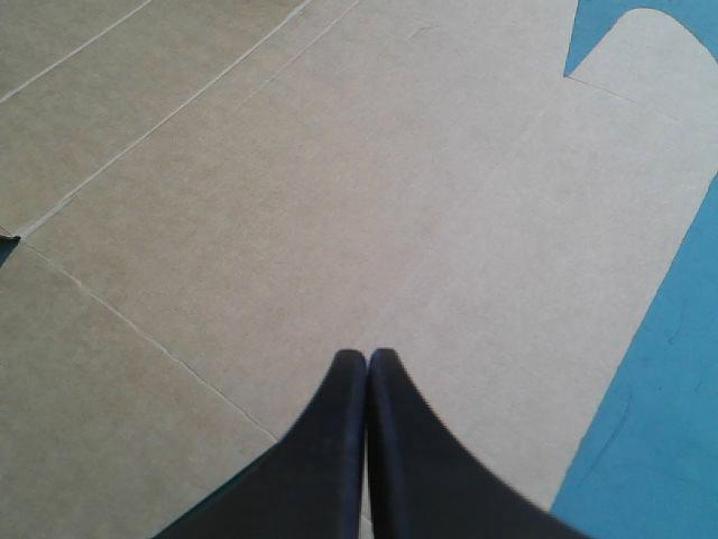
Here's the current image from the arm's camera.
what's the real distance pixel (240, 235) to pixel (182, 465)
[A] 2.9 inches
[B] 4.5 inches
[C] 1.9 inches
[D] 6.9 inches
[B] 4.5 inches
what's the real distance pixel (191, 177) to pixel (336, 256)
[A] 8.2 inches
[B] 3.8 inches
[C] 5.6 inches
[B] 3.8 inches
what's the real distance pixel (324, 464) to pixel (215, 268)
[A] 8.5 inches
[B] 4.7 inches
[A] 8.5 inches
